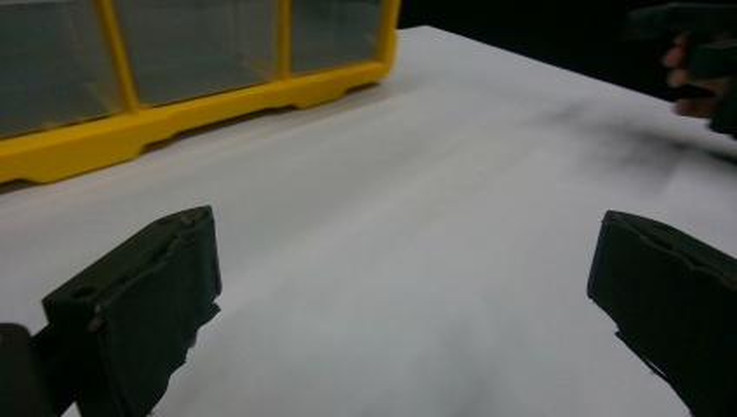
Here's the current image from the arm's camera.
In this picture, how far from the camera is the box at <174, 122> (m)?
0.257 metres
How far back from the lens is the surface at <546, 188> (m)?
0.291 metres
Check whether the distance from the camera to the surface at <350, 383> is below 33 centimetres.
yes
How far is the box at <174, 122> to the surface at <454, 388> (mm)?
238 millimetres
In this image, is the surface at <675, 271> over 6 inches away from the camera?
no
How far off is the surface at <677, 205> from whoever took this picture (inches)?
11.7 inches
